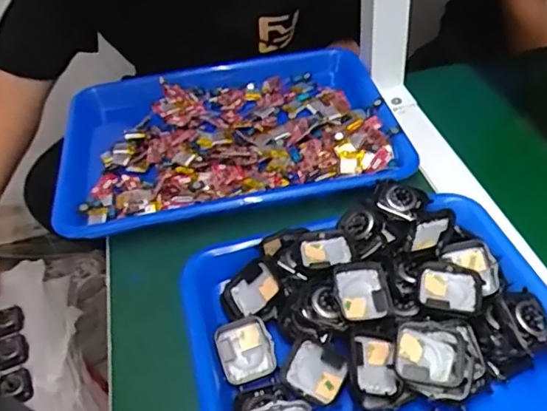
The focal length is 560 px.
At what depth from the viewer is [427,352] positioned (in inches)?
14.34

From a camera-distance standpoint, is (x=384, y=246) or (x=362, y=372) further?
(x=384, y=246)

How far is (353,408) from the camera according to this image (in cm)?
36.3

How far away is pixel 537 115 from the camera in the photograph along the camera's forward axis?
109.8 centimetres

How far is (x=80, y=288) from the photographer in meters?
1.410

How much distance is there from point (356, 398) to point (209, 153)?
28.6 centimetres

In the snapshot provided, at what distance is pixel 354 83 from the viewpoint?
654 mm

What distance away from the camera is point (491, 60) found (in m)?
1.015

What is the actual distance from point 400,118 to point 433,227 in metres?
0.208

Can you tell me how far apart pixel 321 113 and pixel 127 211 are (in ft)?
0.726

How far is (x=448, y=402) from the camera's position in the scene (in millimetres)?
352

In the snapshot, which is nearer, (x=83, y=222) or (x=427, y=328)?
(x=427, y=328)

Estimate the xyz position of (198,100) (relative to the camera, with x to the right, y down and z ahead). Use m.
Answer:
(-0.084, -0.119, 0.636)

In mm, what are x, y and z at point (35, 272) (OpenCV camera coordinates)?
(-329, 92, 774)

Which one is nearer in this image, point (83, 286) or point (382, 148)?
point (382, 148)

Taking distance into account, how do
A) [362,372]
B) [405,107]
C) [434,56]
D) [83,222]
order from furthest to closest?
[434,56] → [405,107] → [83,222] → [362,372]

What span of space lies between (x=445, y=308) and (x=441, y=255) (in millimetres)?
40

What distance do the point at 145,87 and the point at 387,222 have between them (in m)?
0.348

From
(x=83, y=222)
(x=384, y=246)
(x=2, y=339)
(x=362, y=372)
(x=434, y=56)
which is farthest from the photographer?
(x=434, y=56)

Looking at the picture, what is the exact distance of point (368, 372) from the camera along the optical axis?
371 mm

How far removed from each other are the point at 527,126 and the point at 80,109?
34.34 inches

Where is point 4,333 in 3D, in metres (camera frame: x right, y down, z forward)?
(-0.333, 0.159, 0.696)

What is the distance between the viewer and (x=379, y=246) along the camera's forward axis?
16.64 inches
